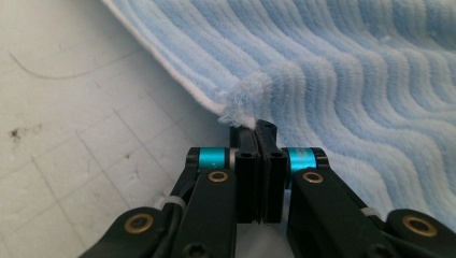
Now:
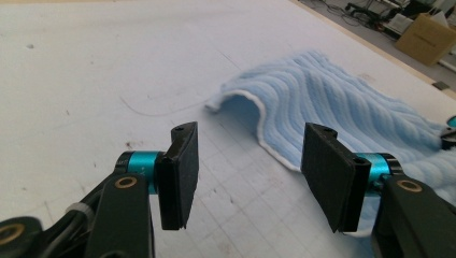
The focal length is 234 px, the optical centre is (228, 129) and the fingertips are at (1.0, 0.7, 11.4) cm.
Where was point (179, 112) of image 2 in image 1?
[109, 66]
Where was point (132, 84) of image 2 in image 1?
[33, 31]
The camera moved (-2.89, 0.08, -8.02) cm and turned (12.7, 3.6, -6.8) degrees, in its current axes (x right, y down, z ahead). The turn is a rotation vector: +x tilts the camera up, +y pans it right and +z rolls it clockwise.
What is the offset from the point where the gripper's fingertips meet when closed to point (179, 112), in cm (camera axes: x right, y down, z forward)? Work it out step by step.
Match in image 1: (109, 66)
Lens distortion: small
Without the rotation = (109, 66) rotated by (-12.7, -3.6, 6.8) degrees = (101, 104)
Parallax in x = 101 − 179 = -78 px
Pixels from centre = 101 − 228 = -127 px
Depth = (focal length × move right − pixels from centre × move ahead) ÷ parallax = (234 × (-2.89) − (-127) × (-8.02)) ÷ (-78) = (-676.26 − 1018.54) ÷ (-78) = -1694.8 ÷ (-78) = 21.7 cm
Right of the camera = (x − centre x) × depth ÷ focal length = (179 − 228) × 21.7 ÷ 234 = -4.5 cm
Down from the camera = (y − centre y) × depth ÷ focal length = (112 − 129) × 21.7 ÷ 234 = -1.6 cm
From the fingertips = (right, down, depth) − fingertips = (-4.5, -1.6, 21.7) − (1.0, 0.7, 11.4) = (-5.5, -2.3, 10.3) cm
Would the fingertips close on that exact spot? no
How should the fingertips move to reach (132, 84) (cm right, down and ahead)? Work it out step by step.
Match in image 1: (33, 31)
Lens distortion: small
Without the rotation = (33, 31) rotated by (-12.7, -3.6, 6.8) degrees = (33, 62)
Parallax in x = 33 − 132 = -99 px
Pixels from centre = 33 − 228 = -195 px
Depth = (focal length × move right − pixels from centre × move ahead) ÷ parallax = (234 × (-2.89) − (-195) × (-8.02)) ÷ (-99) = (-676.26 − 1563.9) ÷ (-99) = -2240.16 ÷ (-99) = 22.6 cm
Right of the camera = (x − centre x) × depth ÷ focal length = (132 − 228) × 22.6 ÷ 234 = -9.3 cm
Down from the camera = (y − centre y) × depth ÷ focal length = (84 − 129) × 22.6 ÷ 234 = -4.3 cm
From the fingertips = (right, down, depth) − fingertips = (-9.3, -4.3, 22.6) − (1.0, 0.7, 11.4) = (-10.3, -5.0, 11.2) cm
Would the fingertips close on that exact spot? no
